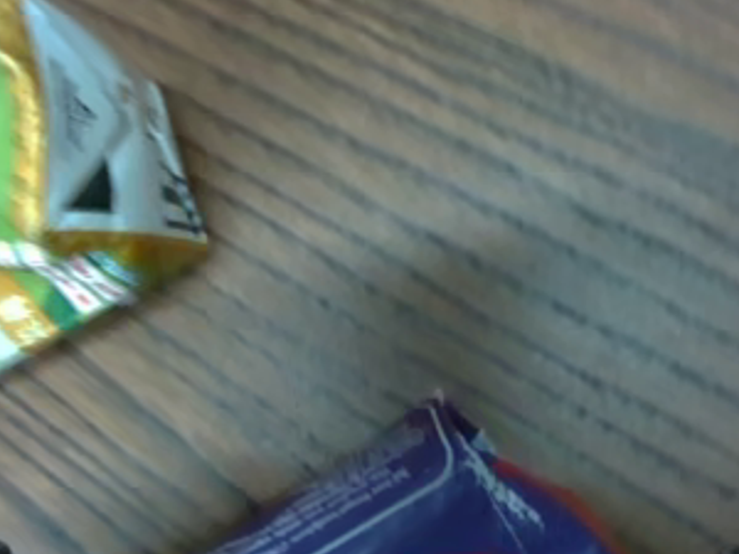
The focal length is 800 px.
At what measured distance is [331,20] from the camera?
0.544 feet

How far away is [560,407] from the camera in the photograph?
155mm

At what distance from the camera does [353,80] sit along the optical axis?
0.539ft

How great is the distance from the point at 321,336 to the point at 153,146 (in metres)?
0.050

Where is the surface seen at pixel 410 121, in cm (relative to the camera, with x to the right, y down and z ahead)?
(0.8, -3.1, 16.2)

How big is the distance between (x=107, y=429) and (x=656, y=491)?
4.31 inches

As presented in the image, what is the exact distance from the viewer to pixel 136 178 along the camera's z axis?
128mm

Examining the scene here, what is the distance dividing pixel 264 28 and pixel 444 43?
0.037m

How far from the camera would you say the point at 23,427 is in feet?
0.538

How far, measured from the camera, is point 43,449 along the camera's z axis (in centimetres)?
16.3

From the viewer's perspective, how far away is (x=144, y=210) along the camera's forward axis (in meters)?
0.130

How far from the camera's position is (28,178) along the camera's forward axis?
111mm

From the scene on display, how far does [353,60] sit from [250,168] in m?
0.031

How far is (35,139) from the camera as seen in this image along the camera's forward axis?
11.0cm

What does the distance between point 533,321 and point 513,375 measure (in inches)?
0.44

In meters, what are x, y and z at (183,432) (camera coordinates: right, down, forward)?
(-0.038, 0.031, 0.161)

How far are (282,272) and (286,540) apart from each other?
6.8cm

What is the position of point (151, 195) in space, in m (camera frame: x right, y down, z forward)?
(-0.036, -0.013, 0.132)
